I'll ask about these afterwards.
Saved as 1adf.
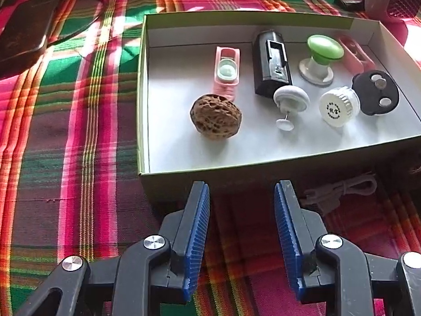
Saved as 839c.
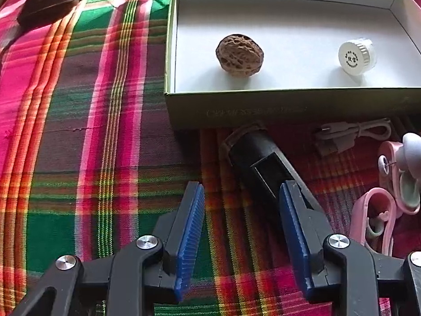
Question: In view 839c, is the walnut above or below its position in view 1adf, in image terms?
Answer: above

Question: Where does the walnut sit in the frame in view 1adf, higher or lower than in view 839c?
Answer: lower

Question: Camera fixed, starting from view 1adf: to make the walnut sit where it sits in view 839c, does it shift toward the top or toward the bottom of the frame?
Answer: toward the top

